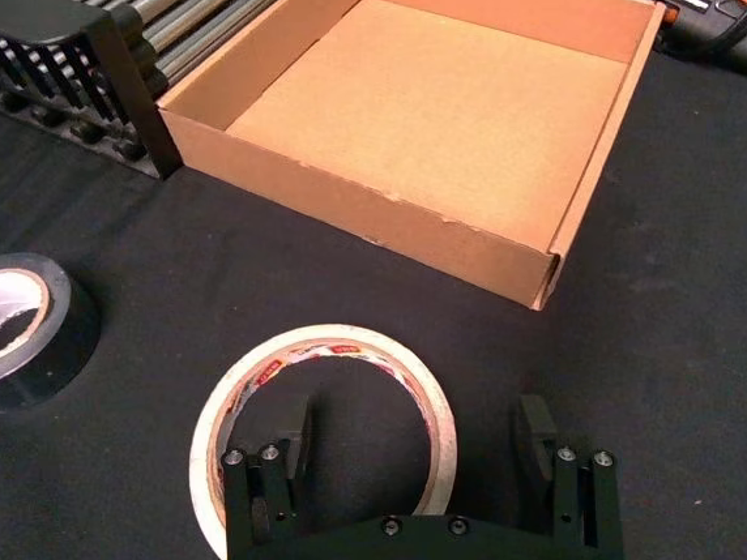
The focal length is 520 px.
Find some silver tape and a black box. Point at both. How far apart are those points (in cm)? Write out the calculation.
Silver tape: pixel (35, 354), depth ≈ 18.6 cm
Black box: pixel (54, 21), depth ≈ 19.9 cm
Offset in the image plane ≈ 12.8 cm
Depth offset = 19.9 − 18.6 = 1.3 cm
Straight-line distance = √(offset in the image plane² + depth offset²) = √(12.8² + 1.3²) = 12.9 cm
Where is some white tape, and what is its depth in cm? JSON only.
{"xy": [237, 393], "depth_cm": 19.3}
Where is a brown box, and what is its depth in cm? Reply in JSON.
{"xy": [354, 197], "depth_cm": 22.0}
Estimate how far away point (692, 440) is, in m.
0.184
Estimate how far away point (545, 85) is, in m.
0.305
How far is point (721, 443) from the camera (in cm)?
18.4
